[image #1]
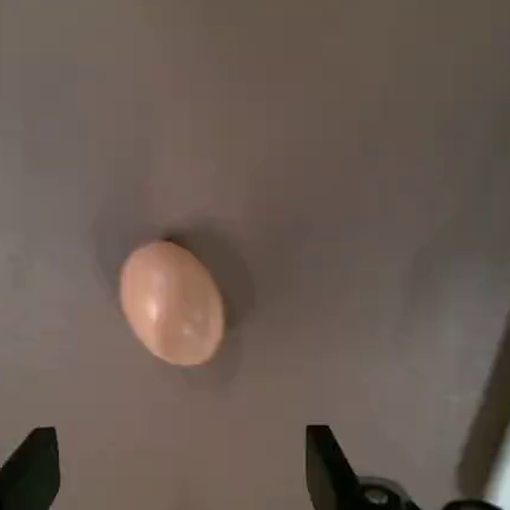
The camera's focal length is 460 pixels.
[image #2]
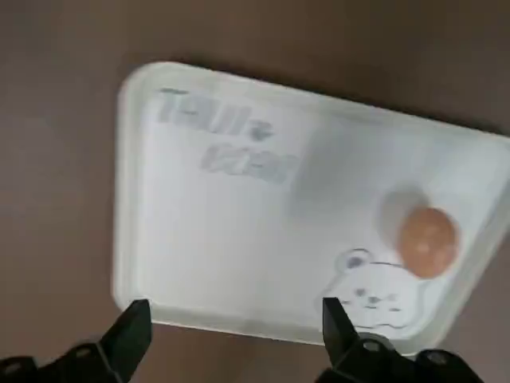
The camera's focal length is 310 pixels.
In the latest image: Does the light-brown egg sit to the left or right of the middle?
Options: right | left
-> right
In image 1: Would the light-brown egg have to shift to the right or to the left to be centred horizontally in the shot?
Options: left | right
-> right
